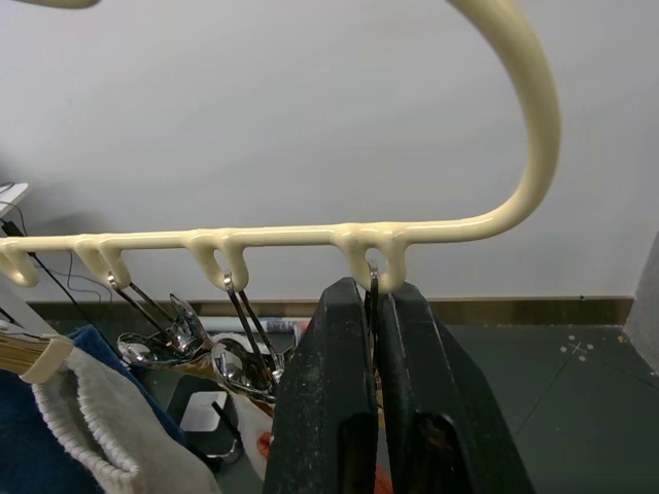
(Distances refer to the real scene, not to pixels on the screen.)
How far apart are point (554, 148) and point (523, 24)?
0.022 m

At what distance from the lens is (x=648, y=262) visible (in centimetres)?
89.0

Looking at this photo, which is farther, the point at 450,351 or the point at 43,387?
the point at 43,387

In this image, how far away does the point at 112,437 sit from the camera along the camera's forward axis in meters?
0.172

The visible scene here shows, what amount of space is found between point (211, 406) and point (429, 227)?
96.5 centimetres

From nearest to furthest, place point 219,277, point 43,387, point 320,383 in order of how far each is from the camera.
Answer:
point 320,383, point 219,277, point 43,387

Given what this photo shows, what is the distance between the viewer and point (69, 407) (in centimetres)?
16.7

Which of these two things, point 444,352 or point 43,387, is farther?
point 43,387

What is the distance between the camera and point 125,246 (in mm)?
114

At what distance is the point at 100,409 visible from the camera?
0.174 meters

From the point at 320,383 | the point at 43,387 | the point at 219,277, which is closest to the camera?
the point at 320,383

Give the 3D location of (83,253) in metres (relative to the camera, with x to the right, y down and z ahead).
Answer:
(-0.072, 0.002, 0.115)

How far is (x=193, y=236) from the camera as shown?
104 millimetres

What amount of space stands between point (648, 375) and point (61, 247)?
118.4cm

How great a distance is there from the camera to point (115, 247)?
0.113m

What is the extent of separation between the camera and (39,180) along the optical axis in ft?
3.134

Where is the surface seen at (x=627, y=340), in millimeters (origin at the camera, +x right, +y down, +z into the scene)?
(742, 238, 990)

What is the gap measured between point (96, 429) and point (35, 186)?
104.3cm

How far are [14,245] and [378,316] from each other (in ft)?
0.394

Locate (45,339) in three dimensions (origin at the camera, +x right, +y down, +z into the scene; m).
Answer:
(-0.122, 0.040, 0.168)

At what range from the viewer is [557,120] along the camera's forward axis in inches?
2.78
